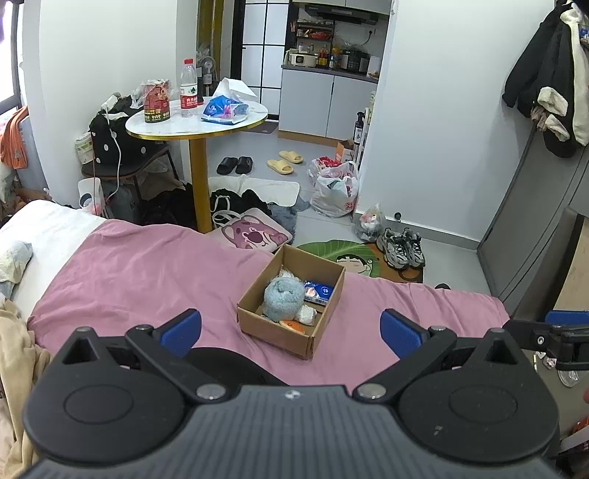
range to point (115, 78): 1.16 metres
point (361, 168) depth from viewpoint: 1.56 metres
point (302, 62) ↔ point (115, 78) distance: 1.63 metres
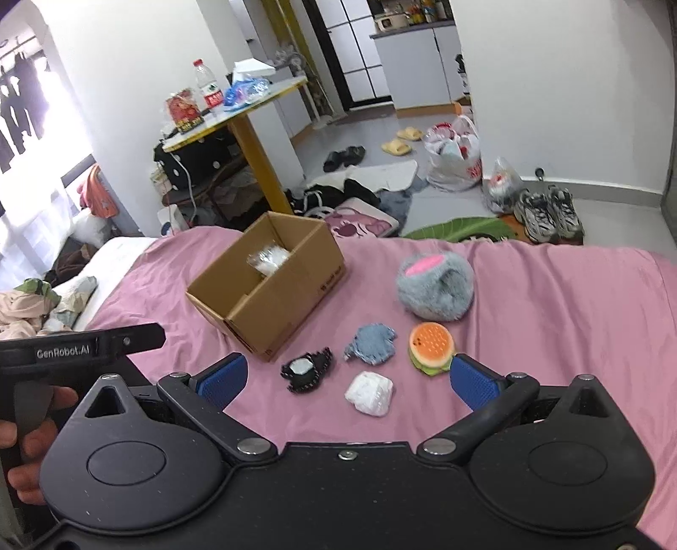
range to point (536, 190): 1.08 metres
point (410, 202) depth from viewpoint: 1.41 metres
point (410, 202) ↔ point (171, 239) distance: 1.03 metres
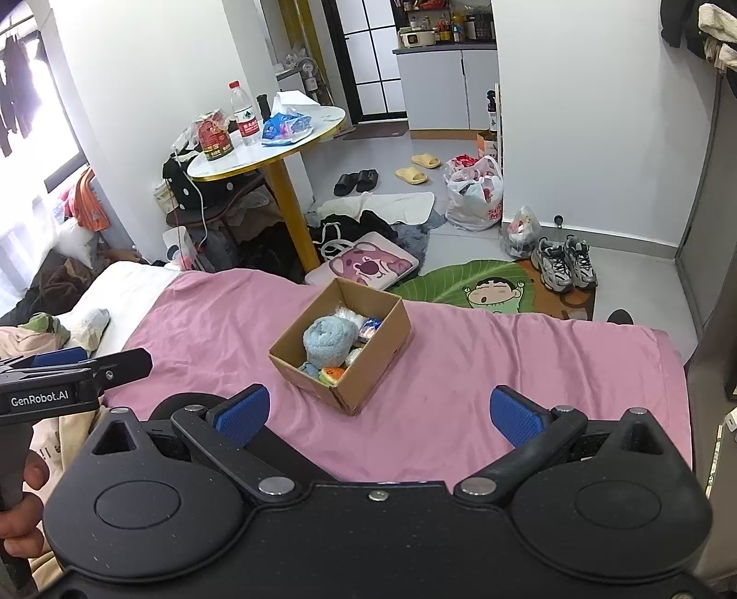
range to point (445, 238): 1.57 metres
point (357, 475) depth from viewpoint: 0.46 metres
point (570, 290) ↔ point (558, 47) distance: 0.93 metres
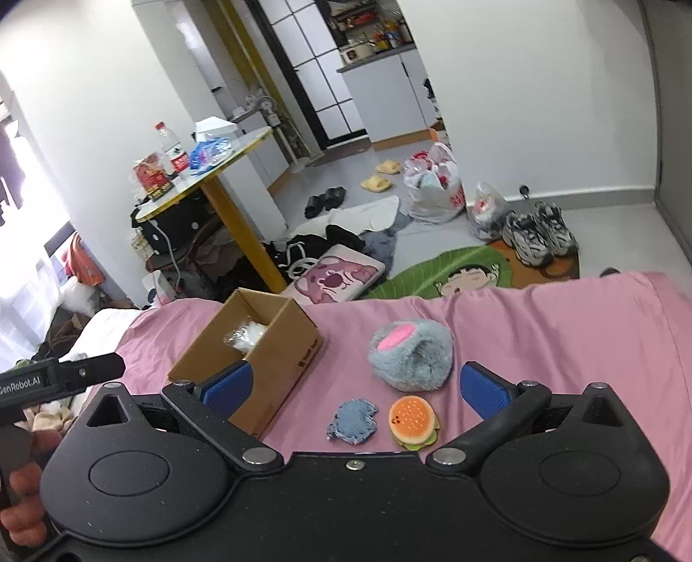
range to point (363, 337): 0.46 metres
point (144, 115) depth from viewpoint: 1.31 metres
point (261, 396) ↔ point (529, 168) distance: 1.25 metres
